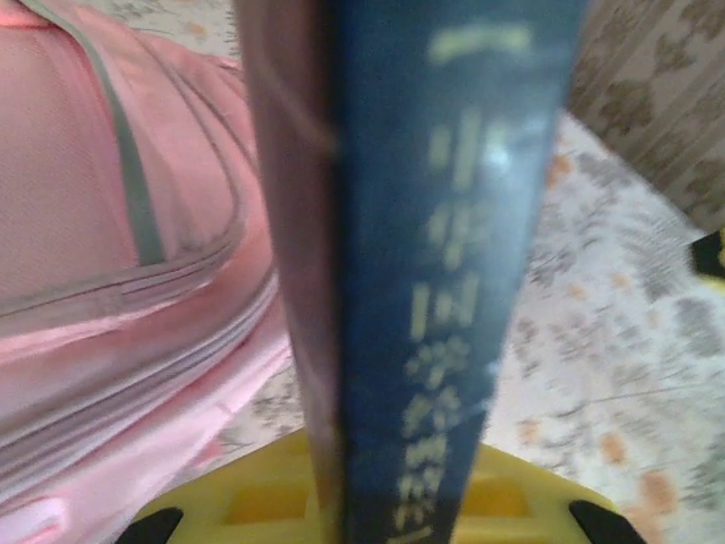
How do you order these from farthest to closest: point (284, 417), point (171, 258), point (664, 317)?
point (664, 317)
point (284, 417)
point (171, 258)

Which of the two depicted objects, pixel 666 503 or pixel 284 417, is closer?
pixel 284 417

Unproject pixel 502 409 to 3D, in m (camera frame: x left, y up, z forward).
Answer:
(-0.095, -0.094, 0.352)

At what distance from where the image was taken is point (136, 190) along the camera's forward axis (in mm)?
208

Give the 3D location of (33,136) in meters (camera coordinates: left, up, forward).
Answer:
(0.138, 0.057, 0.213)

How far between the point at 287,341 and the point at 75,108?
0.463 ft

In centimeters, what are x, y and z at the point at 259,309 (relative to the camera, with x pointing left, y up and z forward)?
(4.6, -1.7, 23.1)

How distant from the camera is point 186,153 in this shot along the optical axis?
23.5 cm

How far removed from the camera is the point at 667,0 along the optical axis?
21.79 inches

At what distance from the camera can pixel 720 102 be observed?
1.817ft

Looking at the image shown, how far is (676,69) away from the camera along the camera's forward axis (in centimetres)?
57.2

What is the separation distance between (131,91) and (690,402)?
17.71 inches

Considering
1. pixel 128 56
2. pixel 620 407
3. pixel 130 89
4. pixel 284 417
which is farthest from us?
pixel 620 407

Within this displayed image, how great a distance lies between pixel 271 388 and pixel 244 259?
10.6 centimetres

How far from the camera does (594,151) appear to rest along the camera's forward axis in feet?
1.910

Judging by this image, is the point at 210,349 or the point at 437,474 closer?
the point at 437,474

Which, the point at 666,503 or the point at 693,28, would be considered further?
the point at 693,28

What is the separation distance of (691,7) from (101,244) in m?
0.634

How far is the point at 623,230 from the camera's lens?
51.3cm

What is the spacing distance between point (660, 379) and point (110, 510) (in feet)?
1.312

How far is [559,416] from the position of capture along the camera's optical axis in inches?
14.29

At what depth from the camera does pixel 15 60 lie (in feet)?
0.779

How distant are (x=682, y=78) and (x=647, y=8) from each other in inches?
3.50
